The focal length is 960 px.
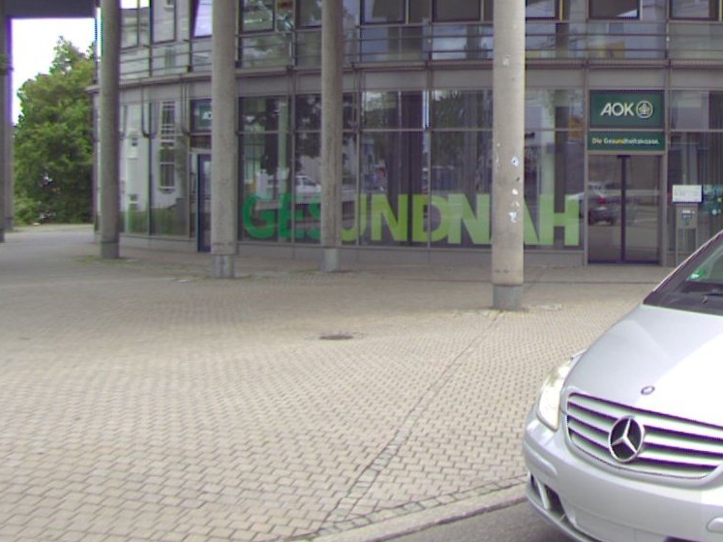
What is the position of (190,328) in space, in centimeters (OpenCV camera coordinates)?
(-170, 54, 1017)

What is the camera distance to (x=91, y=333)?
9911mm

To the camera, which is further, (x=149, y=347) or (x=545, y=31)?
(x=545, y=31)

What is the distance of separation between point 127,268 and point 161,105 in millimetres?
7144

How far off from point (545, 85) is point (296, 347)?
40.3ft

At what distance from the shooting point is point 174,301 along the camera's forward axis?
1292cm

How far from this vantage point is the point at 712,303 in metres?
4.19

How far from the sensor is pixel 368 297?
526 inches

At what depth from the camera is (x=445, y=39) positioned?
19.8 meters

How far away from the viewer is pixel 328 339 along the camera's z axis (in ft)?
30.7

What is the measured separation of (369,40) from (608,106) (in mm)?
5332

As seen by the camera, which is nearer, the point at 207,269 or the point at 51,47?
the point at 207,269

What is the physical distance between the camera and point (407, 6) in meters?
22.0

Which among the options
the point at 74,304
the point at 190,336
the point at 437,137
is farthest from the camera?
the point at 437,137

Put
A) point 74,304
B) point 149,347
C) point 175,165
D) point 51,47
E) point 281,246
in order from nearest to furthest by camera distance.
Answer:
1. point 149,347
2. point 74,304
3. point 281,246
4. point 175,165
5. point 51,47

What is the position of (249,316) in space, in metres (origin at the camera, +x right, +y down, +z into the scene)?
(-1.23, 0.48, 11.29)

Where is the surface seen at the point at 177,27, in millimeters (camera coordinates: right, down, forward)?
(-4384, -5660, 23672)

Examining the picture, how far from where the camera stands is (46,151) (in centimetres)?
4091

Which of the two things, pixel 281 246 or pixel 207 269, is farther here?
pixel 281 246

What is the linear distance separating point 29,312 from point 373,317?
4.04 m

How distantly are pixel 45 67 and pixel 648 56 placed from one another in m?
35.0

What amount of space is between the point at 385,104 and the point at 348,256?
3324 millimetres

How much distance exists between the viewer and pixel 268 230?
72.6 feet
